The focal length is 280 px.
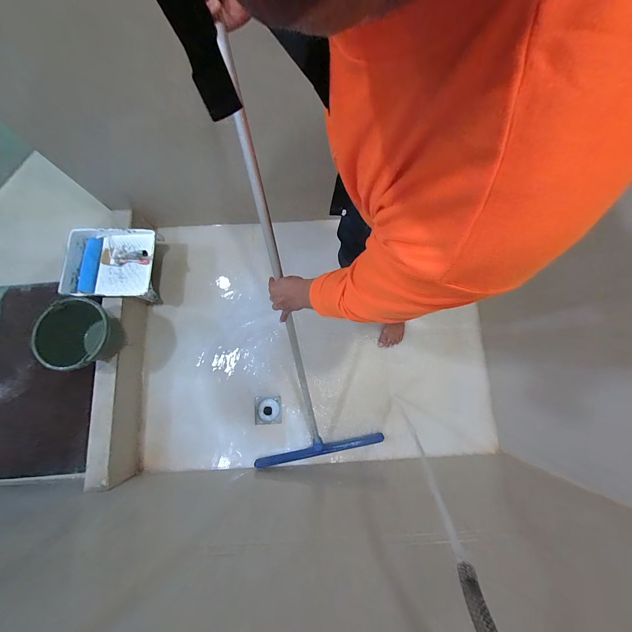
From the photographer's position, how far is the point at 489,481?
3.694 feet

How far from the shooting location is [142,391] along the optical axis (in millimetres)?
1268

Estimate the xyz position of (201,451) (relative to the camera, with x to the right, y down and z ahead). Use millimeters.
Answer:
(-499, 591, 1224)

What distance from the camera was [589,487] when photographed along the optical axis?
0.86 m

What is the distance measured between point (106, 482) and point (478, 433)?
1.51 meters

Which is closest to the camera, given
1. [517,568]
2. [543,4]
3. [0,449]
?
[543,4]

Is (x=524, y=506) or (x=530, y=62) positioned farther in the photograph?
(x=524, y=506)

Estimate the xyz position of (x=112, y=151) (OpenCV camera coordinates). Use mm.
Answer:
(-899, -727, 1240)

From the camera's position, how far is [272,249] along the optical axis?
2.101 ft

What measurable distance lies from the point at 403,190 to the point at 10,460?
2.03 meters

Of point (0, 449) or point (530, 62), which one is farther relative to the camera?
point (0, 449)

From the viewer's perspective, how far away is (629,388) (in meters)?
0.84

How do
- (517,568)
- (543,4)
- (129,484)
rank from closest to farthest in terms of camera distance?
(543,4), (517,568), (129,484)

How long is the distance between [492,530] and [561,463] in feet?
1.10

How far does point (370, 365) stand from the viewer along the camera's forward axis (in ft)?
4.28

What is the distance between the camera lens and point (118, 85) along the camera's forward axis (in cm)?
117.3

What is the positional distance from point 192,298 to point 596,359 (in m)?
1.66

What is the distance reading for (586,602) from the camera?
0.72 m

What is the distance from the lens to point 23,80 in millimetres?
957

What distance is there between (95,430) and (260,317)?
0.79 m

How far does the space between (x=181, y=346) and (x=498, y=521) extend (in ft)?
4.83

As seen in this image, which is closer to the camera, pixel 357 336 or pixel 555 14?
pixel 555 14

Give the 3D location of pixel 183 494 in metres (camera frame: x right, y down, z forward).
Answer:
(-0.538, 0.722, 1.136)
